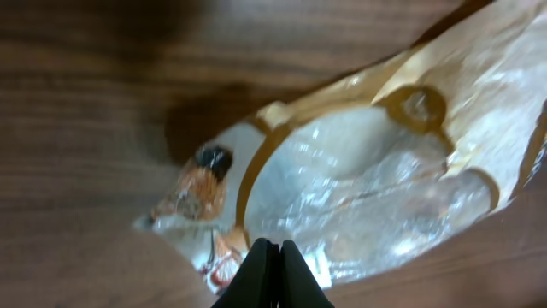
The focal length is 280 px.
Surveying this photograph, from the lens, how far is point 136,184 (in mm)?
132

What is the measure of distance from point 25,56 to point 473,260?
0.352 meters

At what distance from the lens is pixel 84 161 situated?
0.391 feet

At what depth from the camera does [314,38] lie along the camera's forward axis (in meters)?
0.109

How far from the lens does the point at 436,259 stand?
0.247 m

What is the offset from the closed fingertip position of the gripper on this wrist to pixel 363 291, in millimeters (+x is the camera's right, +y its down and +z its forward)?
(83, 92, 159)

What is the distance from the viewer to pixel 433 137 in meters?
0.123

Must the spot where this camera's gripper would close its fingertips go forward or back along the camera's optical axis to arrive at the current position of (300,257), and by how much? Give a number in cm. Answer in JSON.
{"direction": "back", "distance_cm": 1.8}

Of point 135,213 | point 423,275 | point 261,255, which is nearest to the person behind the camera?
point 261,255

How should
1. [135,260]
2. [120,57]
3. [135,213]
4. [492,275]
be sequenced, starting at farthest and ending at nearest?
[492,275]
[135,260]
[135,213]
[120,57]

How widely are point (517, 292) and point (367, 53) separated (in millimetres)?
412

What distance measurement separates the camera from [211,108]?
0.386 ft

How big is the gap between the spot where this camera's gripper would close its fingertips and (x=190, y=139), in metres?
0.062

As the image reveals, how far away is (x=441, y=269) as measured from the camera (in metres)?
0.262

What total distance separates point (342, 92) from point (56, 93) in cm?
11.2

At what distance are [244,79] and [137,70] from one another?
0.040 m

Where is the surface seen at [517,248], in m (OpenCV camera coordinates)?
(0.239, 0.092, 0.270)

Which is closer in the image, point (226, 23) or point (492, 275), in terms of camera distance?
point (226, 23)

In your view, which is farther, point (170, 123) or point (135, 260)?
point (135, 260)

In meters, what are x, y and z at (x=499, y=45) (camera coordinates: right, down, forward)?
(0.090, -0.044, 0.110)

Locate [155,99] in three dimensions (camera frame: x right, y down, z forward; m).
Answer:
(-0.047, -0.022, 0.110)

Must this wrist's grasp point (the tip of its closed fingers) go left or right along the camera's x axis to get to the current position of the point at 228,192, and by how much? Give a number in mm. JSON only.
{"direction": "left", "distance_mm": 20}

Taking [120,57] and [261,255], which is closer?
[261,255]

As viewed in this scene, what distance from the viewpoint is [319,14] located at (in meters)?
0.104

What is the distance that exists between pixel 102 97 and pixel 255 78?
0.059 meters

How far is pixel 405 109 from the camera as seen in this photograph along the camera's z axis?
0.122 m
